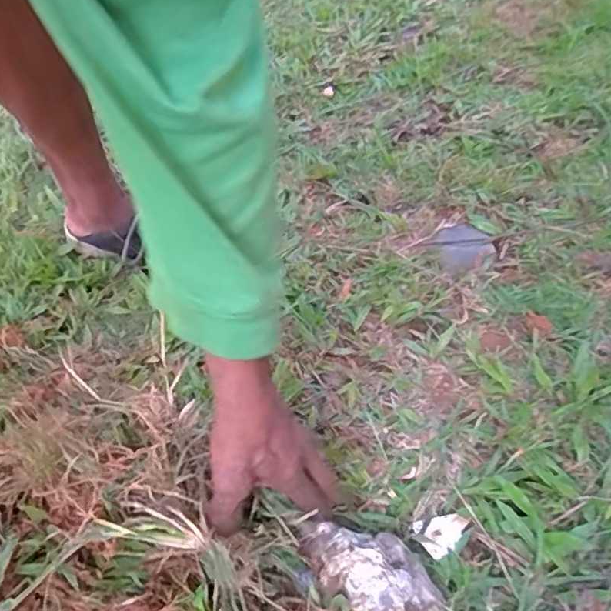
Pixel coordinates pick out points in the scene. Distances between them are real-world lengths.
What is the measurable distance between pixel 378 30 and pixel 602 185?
20.10 inches

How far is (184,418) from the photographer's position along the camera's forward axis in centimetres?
43.9

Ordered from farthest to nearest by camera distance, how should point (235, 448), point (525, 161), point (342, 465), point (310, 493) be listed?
point (525, 161), point (342, 465), point (310, 493), point (235, 448)

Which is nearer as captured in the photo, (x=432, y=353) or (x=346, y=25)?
(x=432, y=353)

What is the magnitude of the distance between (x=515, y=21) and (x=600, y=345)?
27.17 inches

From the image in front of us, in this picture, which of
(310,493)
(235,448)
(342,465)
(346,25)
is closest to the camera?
(235,448)

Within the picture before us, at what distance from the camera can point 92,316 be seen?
653 millimetres

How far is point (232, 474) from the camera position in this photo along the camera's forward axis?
391 mm

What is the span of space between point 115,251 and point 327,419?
0.348 m

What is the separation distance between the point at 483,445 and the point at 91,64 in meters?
0.466

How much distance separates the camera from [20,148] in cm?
83.0

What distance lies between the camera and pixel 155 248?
340 mm

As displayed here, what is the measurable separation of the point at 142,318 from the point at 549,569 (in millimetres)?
481

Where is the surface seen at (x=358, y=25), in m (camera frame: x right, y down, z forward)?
(0.094, -0.505, 1.044)

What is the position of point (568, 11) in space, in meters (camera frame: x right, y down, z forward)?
(0.434, -0.485, 0.972)

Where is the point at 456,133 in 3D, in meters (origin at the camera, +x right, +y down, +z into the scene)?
(0.221, -0.251, 0.846)

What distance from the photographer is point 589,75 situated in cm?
88.8

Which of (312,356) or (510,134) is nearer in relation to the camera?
(312,356)

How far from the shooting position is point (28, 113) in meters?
0.525

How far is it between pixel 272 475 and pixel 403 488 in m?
0.156

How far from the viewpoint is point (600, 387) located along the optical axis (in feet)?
1.806

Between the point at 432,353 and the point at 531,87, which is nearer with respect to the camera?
the point at 432,353

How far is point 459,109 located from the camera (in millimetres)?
885
